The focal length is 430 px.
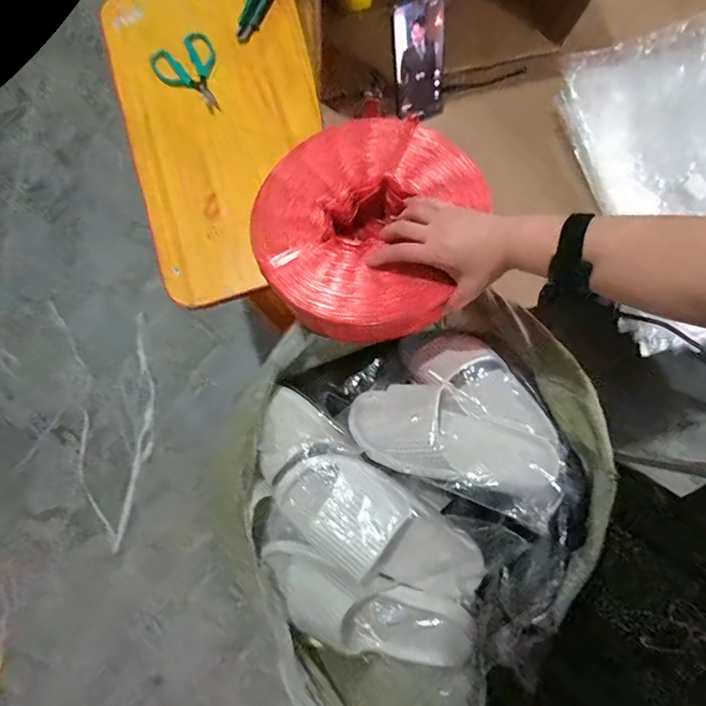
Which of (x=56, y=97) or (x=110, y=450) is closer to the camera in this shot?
(x=110, y=450)

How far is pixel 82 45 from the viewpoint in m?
1.53

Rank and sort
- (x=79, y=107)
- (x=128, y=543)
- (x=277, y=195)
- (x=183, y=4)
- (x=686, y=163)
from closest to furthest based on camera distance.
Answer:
(x=277, y=195) < (x=686, y=163) < (x=183, y=4) < (x=128, y=543) < (x=79, y=107)

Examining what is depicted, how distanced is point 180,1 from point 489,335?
77.2cm

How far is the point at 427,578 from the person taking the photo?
1.784 feet

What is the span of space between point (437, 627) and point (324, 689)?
160 millimetres

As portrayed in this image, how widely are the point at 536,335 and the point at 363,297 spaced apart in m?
0.24

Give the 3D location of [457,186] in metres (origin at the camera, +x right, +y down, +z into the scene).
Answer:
(0.126, -0.200, 0.515)

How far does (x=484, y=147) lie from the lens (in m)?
0.74

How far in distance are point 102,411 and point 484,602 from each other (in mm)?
1192

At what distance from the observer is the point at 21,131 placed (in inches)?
57.92

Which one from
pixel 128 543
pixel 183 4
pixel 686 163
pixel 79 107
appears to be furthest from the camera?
pixel 79 107

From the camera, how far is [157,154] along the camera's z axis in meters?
0.68

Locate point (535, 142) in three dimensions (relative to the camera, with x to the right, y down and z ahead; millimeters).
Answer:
(295, -341, 693)

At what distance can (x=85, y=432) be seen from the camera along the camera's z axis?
126.3 cm

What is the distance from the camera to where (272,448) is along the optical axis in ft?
1.92

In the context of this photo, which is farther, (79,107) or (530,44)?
(79,107)

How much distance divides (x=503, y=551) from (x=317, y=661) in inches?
10.94

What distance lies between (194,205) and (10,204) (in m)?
1.18

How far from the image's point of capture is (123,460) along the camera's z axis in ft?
4.13

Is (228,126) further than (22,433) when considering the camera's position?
No

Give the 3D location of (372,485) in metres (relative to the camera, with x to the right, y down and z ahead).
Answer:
(0.024, 0.163, 0.528)

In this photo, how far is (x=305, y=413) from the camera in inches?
23.61
